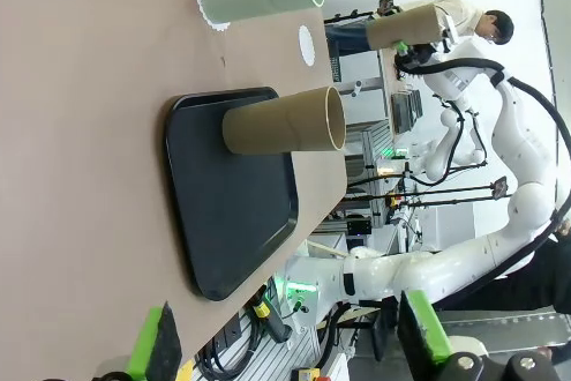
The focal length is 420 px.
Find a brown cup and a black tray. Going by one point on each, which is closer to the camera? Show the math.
Brown cup: pixel (303, 121), depth: about 51.9 cm
Black tray: pixel (234, 201), depth: about 59.4 cm
Compare the depths: 51.9 < 59.4
Closer to the camera: brown cup
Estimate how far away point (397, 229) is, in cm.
274.7
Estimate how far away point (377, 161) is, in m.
2.61
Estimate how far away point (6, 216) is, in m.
0.27
